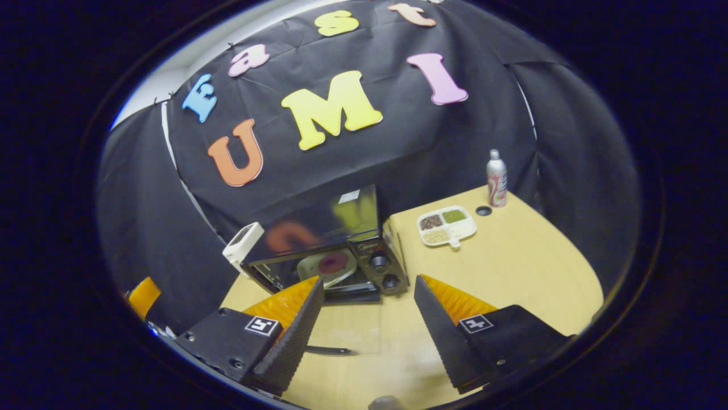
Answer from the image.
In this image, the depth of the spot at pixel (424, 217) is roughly 56.9 cm.
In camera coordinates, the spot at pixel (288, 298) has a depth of 10.4 cm.
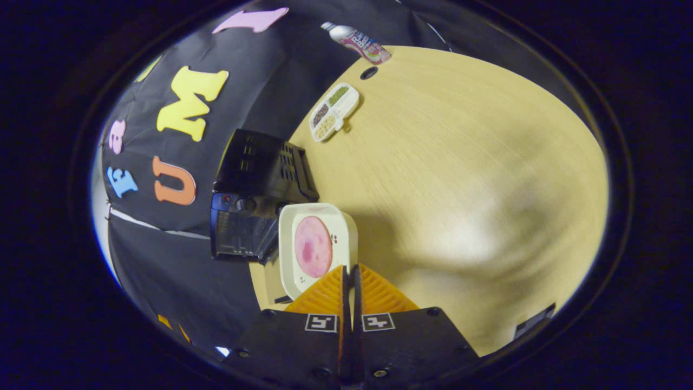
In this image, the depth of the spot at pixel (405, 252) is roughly 19.1 cm.
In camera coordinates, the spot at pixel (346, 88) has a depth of 32.4 cm.
